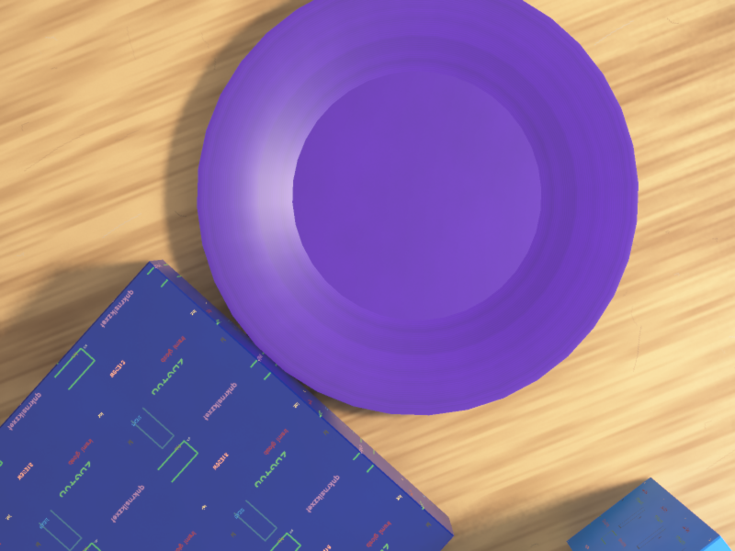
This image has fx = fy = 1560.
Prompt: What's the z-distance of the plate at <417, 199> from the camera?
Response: Approx. 0.844m

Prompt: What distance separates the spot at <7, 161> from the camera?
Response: Approx. 0.848m

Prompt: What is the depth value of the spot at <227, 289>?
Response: Approx. 0.830m

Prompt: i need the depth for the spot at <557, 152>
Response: Approx. 0.840m

